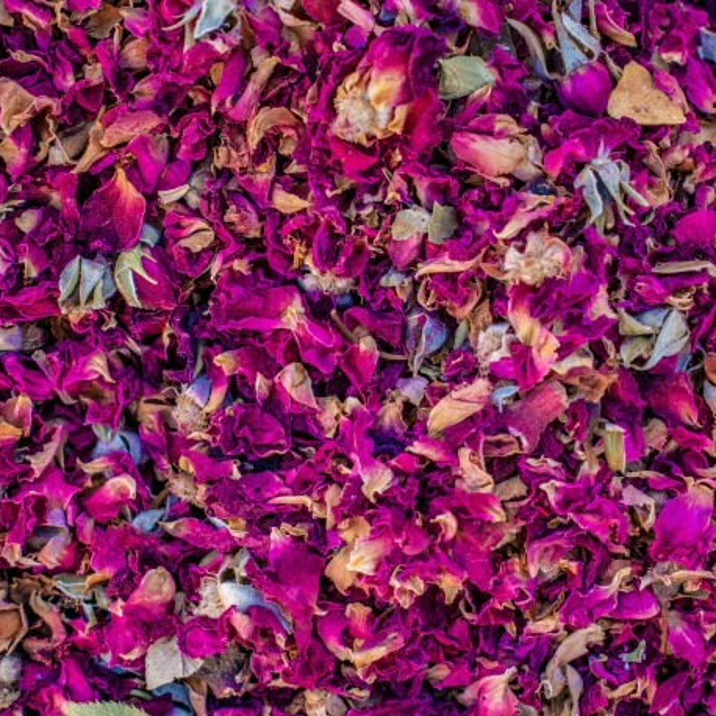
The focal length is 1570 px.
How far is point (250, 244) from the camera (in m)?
0.331
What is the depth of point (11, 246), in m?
0.323
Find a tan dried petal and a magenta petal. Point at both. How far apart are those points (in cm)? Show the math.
Tan dried petal: pixel (643, 99), depth ~ 32.7 cm
Magenta petal: pixel (685, 529), depth ~ 32.4 cm
Gap in the image plane ~ 9.0 cm
Depth gap = 32.7 - 32.4 = 0.3 cm
Distance = sqrt(gap in the image plane**2 + depth gap**2) = sqrt(9.0**2 + 0.3**2) = 9.0 cm
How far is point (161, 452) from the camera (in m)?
0.334
